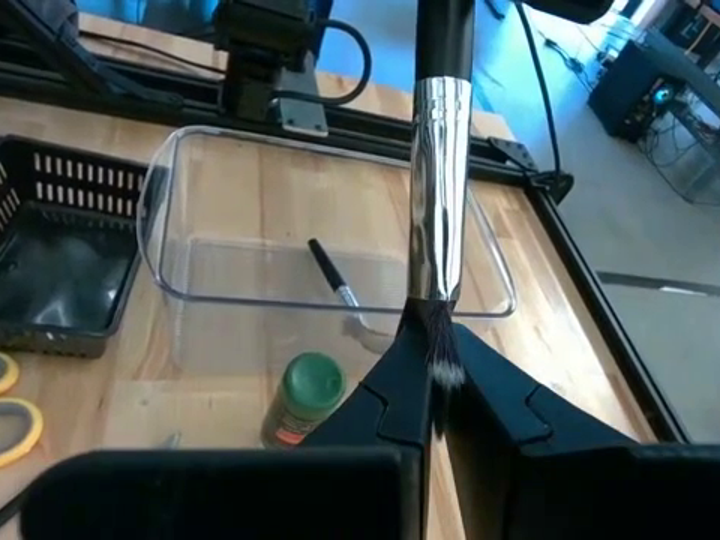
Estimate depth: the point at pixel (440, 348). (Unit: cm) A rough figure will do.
9 cm
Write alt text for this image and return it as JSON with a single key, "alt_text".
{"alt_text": "Black gripper holding a brush with a silver ferrule above a wooden table with a clear bin, a black basket and a green-capped container"}
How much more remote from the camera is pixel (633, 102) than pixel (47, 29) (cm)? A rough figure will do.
259 cm
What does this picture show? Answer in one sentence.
A black gripper holds a makeup-style brush with a shiny silver ferrule over a wooden table, where a clear plastic bin with another brush in it, a black basket and a green-capped container can be seen.
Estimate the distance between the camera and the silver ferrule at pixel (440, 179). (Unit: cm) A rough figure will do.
10 cm
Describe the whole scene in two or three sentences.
A black gripper holds a brush by its bristles, with the handle pointing up, above a light wooden work table. On the table are a clear plastic bin with a second brush in it, a black slotted basket, a container with a green lid, and some yellow handles at the left edge. Black rails and cables run around the table, and a grey floor with electronic equipment is visible beyond it.
